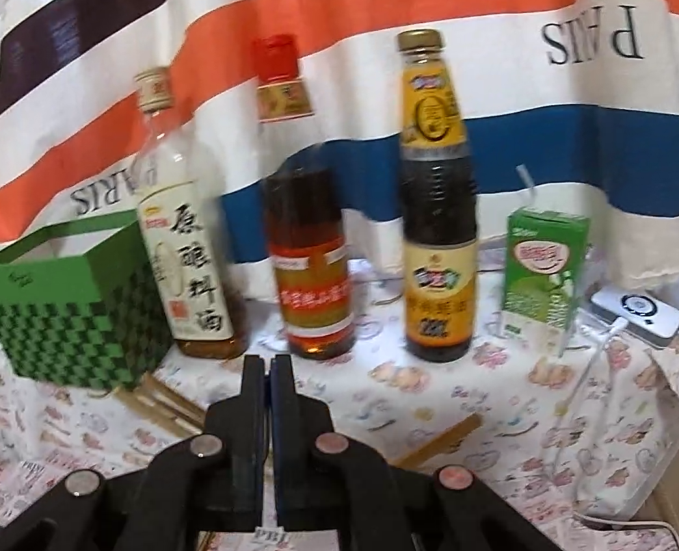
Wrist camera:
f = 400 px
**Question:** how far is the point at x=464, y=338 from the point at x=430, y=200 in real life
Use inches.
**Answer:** 4.5

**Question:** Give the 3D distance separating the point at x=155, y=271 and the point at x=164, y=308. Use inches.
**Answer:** 1.4

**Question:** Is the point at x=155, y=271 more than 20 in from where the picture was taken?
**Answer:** Nope

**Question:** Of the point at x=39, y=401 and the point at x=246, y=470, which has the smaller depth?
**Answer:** point at x=246, y=470

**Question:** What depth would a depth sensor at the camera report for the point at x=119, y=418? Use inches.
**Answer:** 13.4

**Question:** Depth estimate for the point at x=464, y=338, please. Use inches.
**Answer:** 11.9

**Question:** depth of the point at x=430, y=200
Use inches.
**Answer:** 10.3

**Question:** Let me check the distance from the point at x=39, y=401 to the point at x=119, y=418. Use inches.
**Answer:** 4.7

